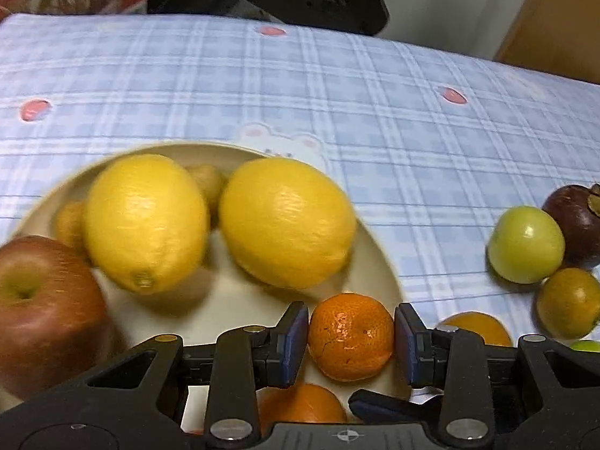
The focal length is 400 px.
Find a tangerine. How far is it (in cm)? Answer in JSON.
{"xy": [351, 329], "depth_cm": 13.6}
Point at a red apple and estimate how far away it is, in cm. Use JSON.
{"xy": [35, 315], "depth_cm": 9.9}
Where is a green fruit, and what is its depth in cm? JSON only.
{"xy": [525, 244], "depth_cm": 20.9}
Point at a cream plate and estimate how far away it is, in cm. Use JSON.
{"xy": [383, 267], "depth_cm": 18.9}
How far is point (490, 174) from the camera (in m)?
0.293
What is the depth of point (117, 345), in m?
0.149
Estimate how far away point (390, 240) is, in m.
0.230
